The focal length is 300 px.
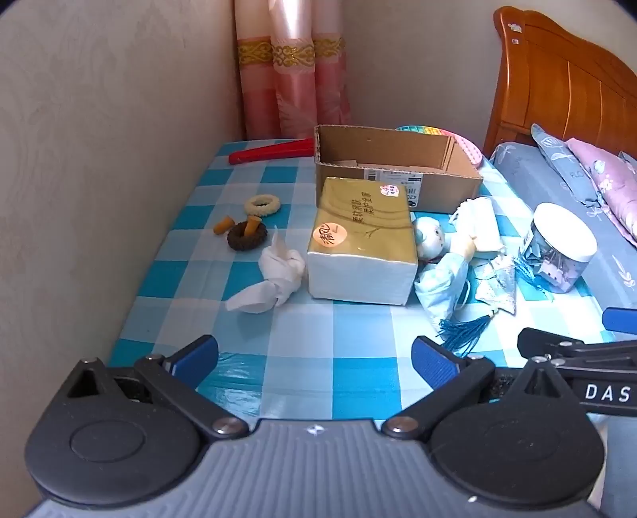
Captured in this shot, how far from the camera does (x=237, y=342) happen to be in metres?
0.254

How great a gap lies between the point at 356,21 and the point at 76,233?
3.832 ft

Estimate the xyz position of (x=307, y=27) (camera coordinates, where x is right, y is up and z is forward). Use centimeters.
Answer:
(-1.5, 47.4, 44.3)

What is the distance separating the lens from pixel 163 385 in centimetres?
7.4

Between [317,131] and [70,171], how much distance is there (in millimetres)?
335

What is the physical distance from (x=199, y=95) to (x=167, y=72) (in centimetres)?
12.1

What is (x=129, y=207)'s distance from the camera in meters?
0.276

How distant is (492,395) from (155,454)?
3.95 inches

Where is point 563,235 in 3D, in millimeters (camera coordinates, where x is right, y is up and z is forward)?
(284, 37, 249)

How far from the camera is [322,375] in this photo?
23.2cm

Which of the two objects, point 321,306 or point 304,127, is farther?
point 304,127

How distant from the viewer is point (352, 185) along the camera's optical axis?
0.317m

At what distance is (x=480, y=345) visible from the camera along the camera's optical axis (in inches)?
9.57

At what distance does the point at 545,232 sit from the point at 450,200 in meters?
0.140

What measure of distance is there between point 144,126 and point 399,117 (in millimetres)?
1119

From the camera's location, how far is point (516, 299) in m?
0.279

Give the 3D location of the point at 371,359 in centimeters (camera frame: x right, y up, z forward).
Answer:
(4.8, -7.8, 24.1)

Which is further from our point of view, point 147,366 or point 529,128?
point 529,128

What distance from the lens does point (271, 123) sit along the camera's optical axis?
2.168 feet

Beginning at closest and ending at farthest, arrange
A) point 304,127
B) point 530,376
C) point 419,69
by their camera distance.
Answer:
point 530,376 < point 304,127 < point 419,69

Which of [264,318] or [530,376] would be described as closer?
[530,376]

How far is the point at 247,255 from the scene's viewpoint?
333mm

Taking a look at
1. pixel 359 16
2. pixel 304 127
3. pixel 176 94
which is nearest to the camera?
pixel 176 94
